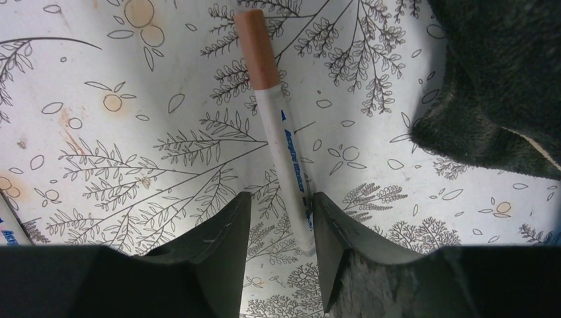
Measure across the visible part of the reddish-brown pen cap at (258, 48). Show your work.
True span ≈ 1.3 cm
Endpoints: (242, 53), (271, 46)
Span in the image = sqrt((271 - 242)^2 + (53 - 46)^2) = 30 px
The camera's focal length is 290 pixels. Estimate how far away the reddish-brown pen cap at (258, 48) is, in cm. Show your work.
Distance = focal length * true span / span in the image = 290 * 1.3 / 30 = 12.6 cm
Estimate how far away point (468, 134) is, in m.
0.126
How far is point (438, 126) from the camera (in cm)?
12.6
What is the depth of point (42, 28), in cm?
12.0
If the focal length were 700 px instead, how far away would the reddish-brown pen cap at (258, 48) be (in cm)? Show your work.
Distance = focal length * true span / span in the image = 700 * 1.3 / 30 = 30.3 cm
